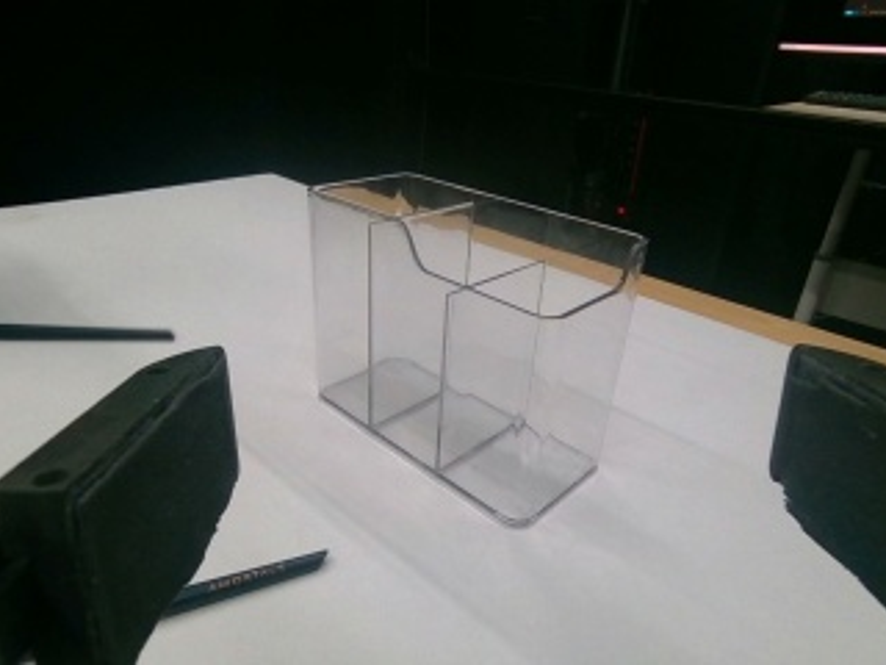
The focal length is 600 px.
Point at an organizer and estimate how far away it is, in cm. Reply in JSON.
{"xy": [508, 400], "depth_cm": 20.3}
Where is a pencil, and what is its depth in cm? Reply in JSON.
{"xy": [225, 588], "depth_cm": 18.7}
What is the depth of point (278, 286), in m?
0.416
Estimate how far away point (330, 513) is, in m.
0.225
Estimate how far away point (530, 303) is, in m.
0.248
